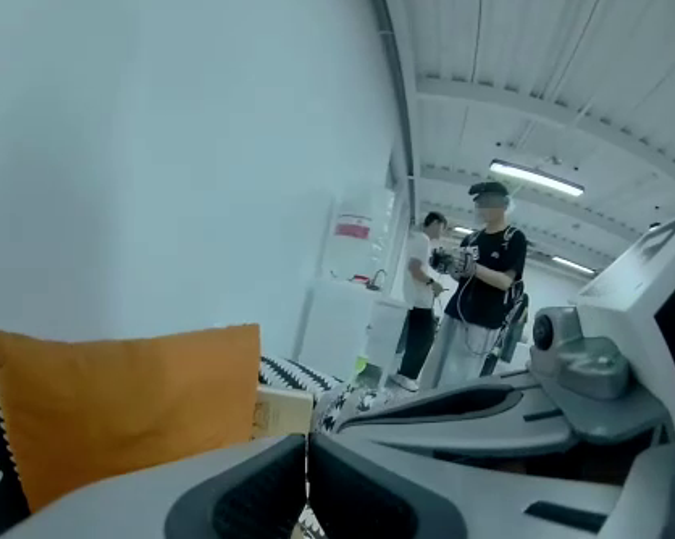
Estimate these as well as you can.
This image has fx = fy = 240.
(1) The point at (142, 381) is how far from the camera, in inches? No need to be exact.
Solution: 10
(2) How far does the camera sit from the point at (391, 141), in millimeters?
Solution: 2380
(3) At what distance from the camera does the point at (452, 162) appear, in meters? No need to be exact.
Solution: 3.45
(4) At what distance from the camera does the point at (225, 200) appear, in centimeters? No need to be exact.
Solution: 61
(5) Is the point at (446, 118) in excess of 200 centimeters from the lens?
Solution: yes
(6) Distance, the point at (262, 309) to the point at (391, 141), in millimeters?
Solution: 2239
